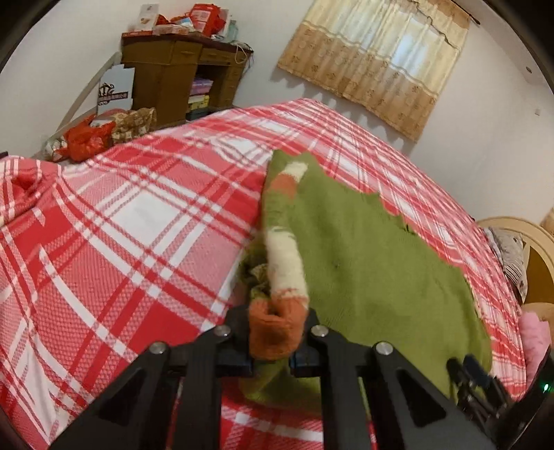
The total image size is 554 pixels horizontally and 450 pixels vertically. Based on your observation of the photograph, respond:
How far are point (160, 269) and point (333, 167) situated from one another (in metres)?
0.294

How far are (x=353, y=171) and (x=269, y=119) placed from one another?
0.622 feet

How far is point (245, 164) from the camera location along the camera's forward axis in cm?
21.3

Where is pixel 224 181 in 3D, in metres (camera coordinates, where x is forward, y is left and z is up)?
(0.180, 0.041, 0.049)

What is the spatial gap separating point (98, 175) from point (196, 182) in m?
0.097

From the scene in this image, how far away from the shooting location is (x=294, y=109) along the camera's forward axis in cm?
55.1

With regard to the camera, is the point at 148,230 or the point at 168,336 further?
the point at 148,230

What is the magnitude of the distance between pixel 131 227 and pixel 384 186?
1.362 feet

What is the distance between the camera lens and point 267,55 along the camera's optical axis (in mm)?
1480

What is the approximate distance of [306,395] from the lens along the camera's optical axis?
0.090 meters

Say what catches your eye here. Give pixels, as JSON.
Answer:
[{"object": "sleeve", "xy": [284, 262]}]

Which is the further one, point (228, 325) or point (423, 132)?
point (423, 132)

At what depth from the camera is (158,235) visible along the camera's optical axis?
12.1 centimetres

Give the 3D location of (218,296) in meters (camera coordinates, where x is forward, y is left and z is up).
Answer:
(0.113, 0.029, -0.033)

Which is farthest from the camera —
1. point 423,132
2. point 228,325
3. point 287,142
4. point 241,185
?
point 423,132

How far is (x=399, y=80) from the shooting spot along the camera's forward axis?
123.3cm

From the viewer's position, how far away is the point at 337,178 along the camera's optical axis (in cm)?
28.9

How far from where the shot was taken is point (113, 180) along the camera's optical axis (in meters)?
0.139
